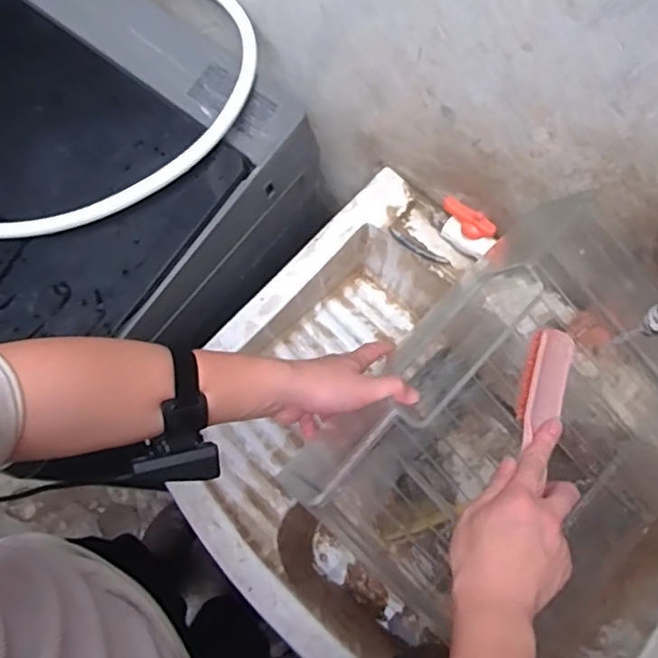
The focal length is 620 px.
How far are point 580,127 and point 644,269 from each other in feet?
0.568

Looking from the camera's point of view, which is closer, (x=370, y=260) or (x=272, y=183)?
(x=272, y=183)

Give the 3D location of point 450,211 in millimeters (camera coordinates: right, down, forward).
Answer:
(151, -146, 766)

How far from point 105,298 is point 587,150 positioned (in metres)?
0.508

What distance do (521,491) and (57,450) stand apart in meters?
0.353

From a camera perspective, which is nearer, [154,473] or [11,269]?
[154,473]

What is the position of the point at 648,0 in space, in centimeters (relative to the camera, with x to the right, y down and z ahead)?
(21.8, -22.4, 42.1)

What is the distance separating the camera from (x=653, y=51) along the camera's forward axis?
1.467 feet

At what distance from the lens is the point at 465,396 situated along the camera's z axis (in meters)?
0.544

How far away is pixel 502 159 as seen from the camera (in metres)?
0.659

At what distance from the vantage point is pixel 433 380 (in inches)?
22.89

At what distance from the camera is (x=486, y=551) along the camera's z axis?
0.474 m

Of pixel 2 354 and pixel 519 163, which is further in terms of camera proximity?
pixel 519 163

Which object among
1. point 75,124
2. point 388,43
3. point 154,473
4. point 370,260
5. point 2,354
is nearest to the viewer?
point 2,354

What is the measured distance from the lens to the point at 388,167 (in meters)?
0.831

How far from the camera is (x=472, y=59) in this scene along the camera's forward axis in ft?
1.905

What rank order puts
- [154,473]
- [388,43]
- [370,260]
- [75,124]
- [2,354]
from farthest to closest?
[370,260], [75,124], [388,43], [154,473], [2,354]

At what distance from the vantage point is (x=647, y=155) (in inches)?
20.54

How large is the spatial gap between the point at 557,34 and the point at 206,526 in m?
0.587

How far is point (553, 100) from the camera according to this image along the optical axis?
548 mm

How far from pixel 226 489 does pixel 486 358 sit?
354 millimetres

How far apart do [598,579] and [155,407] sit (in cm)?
67.4

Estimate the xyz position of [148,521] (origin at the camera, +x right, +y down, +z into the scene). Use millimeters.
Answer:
(-423, 451, 1448)
